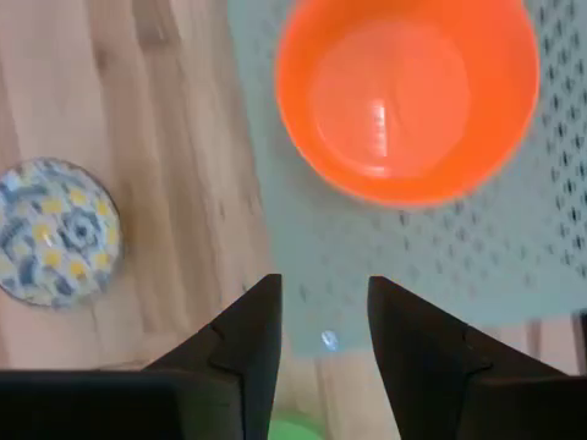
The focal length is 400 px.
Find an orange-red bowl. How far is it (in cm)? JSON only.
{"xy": [407, 91], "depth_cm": 22.1}
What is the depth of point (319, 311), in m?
0.232
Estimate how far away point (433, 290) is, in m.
0.229
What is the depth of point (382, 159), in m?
0.220
